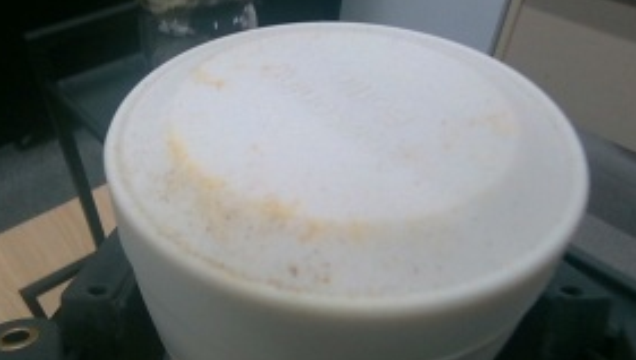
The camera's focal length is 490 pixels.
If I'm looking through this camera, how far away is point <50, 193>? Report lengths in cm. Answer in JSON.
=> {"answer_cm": 156.6}
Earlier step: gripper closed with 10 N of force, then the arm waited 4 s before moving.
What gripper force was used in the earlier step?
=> The gripper closed with 10 N of force.
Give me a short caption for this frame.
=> Close-up of a stained, round surface
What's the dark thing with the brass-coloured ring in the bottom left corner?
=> It looks like a black hardware part with a brass-coloured insert around a hole, probably part of the gripper.
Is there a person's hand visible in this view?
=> No, there's no hand visible in this view.
